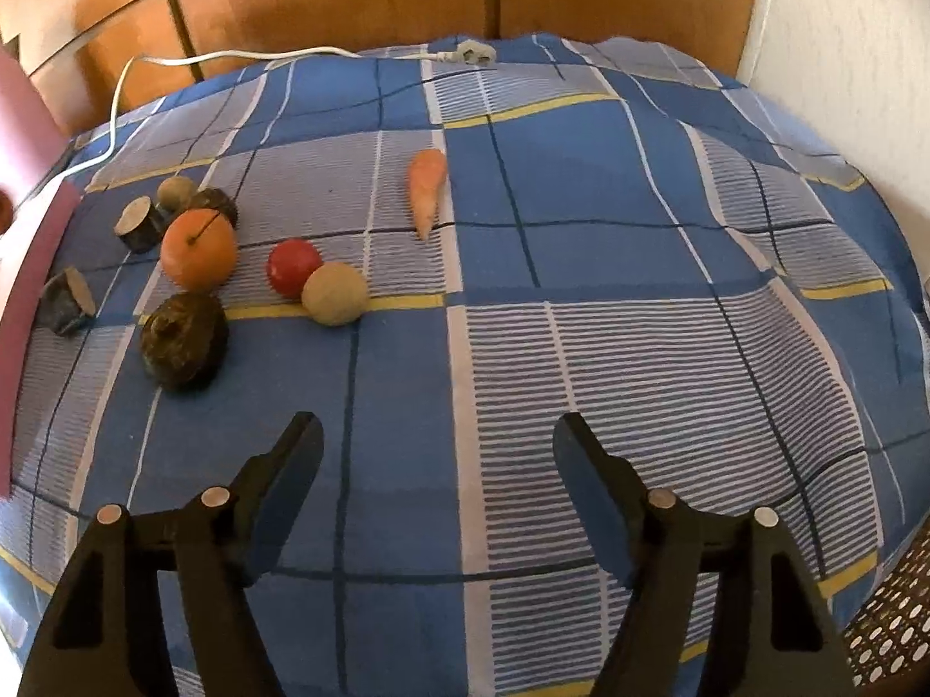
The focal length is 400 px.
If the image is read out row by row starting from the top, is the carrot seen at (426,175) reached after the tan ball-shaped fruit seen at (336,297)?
no
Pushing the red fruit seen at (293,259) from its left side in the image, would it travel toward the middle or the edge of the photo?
the middle
